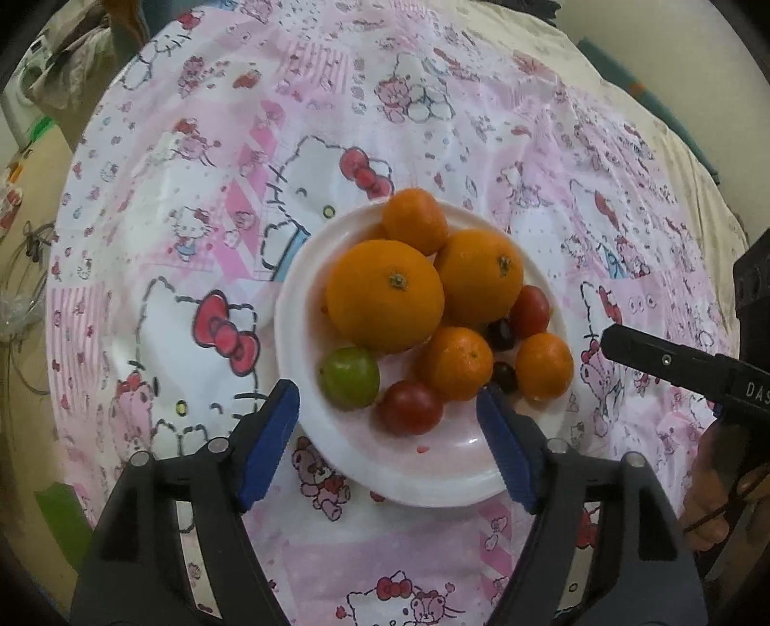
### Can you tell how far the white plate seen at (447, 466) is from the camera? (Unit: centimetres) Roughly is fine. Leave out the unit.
15

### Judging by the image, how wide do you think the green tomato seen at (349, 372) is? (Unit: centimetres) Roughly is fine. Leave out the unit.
3

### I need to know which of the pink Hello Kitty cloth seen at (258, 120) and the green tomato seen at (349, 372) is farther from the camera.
pink Hello Kitty cloth

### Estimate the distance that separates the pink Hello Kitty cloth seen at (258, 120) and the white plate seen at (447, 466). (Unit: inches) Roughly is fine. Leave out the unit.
11

